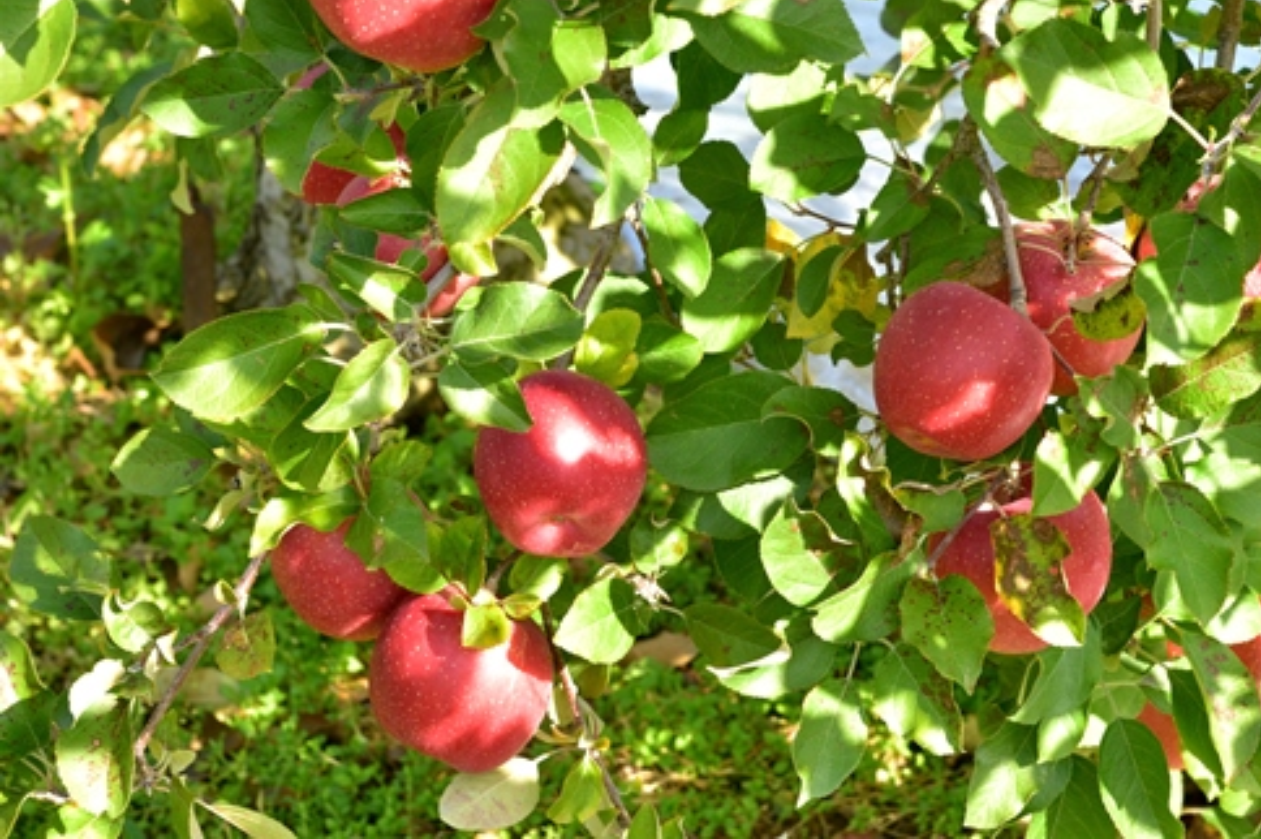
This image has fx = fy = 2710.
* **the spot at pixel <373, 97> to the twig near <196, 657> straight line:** 0.26 m
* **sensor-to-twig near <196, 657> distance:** 1.20 m
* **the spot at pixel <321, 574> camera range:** 1.24 m
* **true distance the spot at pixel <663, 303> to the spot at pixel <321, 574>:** 0.21 m
